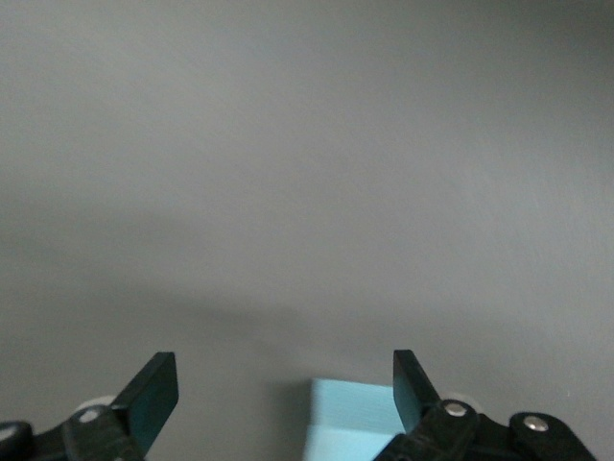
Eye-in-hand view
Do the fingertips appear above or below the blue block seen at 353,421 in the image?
Above
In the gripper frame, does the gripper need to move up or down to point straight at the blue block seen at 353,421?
Down
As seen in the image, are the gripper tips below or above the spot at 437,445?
Above
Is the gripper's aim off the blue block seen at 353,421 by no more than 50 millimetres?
Nope
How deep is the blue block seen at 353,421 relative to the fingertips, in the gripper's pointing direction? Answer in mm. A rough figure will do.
68 millimetres
